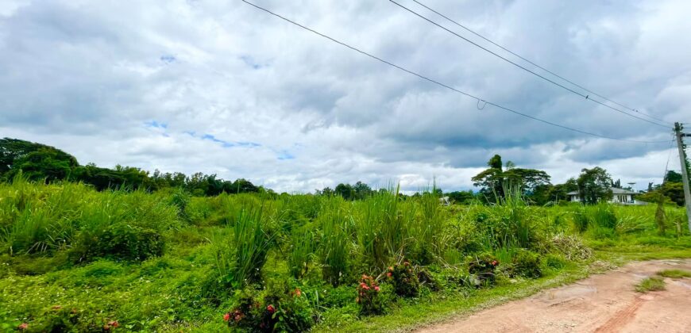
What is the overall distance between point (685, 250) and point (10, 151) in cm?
3748

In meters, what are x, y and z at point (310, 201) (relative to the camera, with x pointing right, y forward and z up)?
(-0.94, 9.11, -0.94)

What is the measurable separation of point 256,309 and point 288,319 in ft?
1.06

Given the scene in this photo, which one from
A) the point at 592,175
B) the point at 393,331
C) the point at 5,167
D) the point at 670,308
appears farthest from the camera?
the point at 592,175

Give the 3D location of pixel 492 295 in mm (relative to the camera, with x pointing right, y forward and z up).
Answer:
(2019, 4730, -1778)

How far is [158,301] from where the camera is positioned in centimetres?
396

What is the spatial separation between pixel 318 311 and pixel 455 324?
1487 millimetres

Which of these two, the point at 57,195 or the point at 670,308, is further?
the point at 57,195

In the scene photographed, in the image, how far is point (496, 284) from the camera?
532 cm

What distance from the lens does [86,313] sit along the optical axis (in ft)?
10.2

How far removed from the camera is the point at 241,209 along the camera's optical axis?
4.53 metres

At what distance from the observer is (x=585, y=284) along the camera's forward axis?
5.54 metres

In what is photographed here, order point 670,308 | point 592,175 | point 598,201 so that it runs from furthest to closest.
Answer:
point 592,175 → point 598,201 → point 670,308

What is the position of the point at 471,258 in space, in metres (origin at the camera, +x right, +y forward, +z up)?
(2.13, 5.81, -1.57)

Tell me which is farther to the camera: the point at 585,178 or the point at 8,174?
the point at 585,178

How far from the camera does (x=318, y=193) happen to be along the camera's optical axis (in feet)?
30.0

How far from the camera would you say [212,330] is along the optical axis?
3344 mm

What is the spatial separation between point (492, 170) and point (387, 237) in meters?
36.8

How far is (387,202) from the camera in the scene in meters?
5.31

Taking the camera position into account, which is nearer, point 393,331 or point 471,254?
point 393,331

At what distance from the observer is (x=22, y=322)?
3018mm

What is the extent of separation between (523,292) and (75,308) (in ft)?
17.4

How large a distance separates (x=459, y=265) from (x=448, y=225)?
1.21 m
